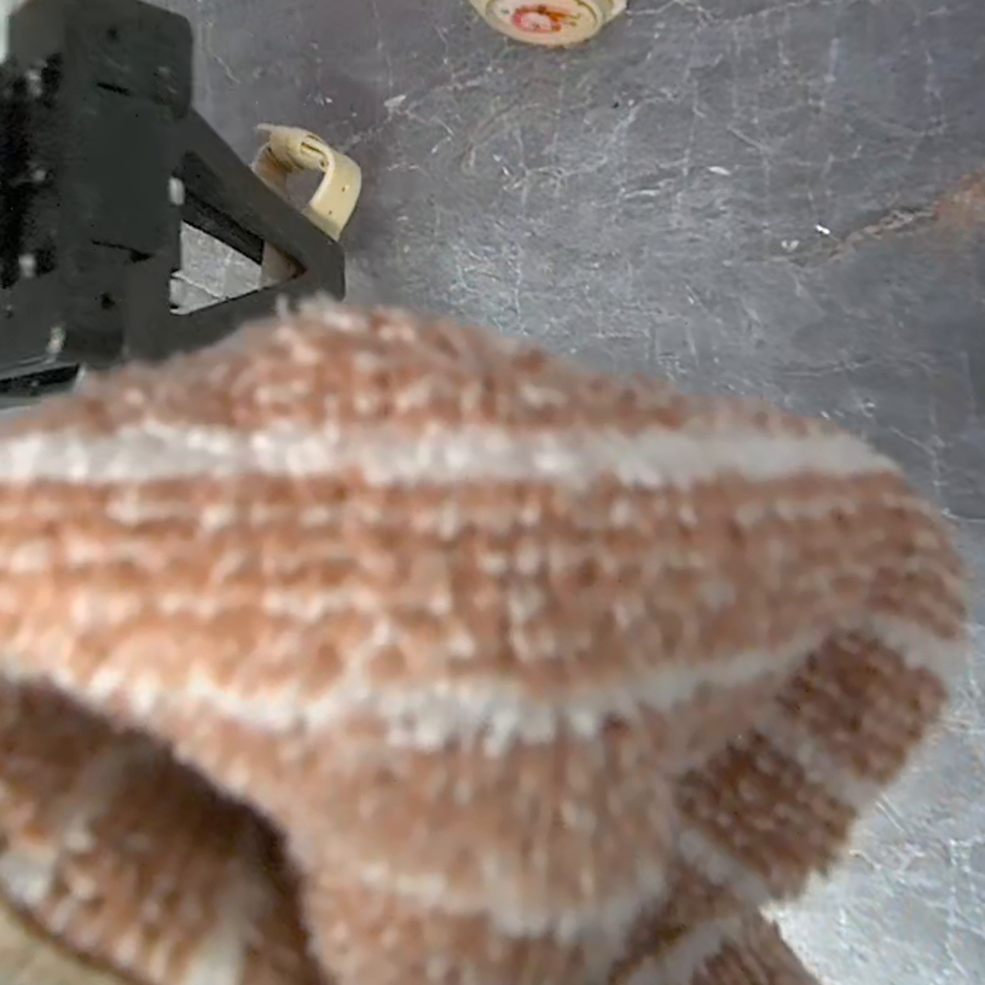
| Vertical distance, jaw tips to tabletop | 164 millimeters |
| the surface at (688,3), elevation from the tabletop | 0 millimeters |
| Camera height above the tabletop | 253 millimeters |
